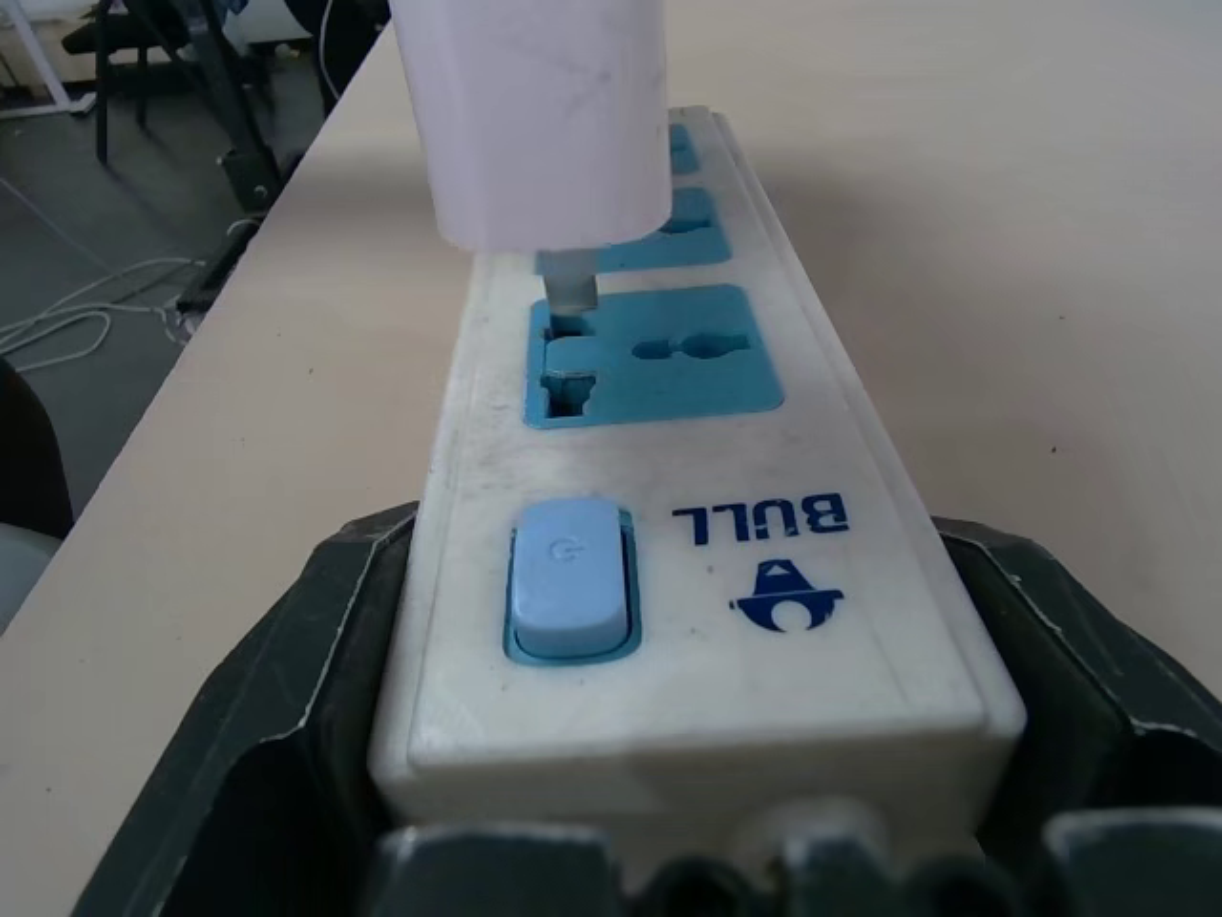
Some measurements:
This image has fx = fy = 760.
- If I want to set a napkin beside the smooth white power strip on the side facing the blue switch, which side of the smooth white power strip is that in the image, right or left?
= left
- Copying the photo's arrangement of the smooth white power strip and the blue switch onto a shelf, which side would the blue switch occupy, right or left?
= left
